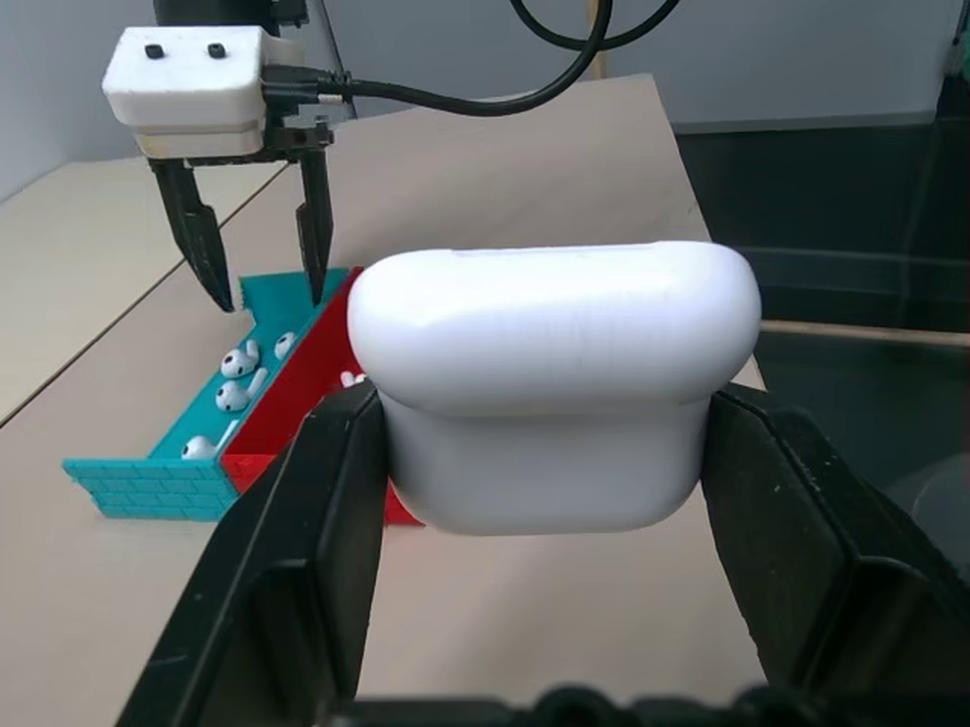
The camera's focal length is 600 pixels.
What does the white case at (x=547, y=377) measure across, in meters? around 0.044 meters
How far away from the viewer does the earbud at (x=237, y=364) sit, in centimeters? around 29.5 centimeters
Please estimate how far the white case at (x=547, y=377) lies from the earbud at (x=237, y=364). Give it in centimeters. around 25.7 centimeters
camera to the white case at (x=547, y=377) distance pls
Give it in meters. around 0.073 meters
